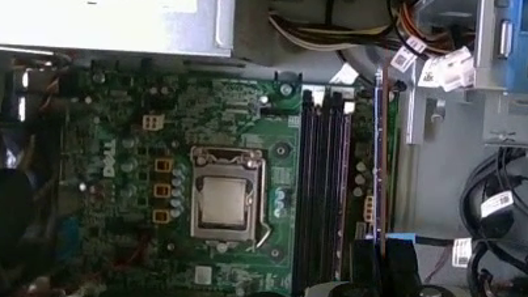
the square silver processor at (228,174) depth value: 366 millimeters
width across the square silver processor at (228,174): 50 millimeters
